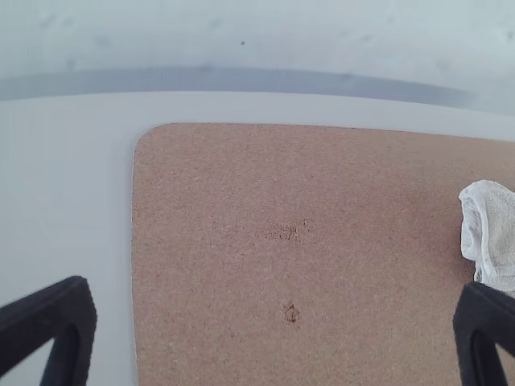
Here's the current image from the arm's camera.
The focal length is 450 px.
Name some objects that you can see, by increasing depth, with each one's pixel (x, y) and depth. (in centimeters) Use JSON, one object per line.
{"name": "brown board", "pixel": [262, 254], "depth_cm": 35.6}
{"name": "white cloth", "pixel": [488, 240], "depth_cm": 36.3}

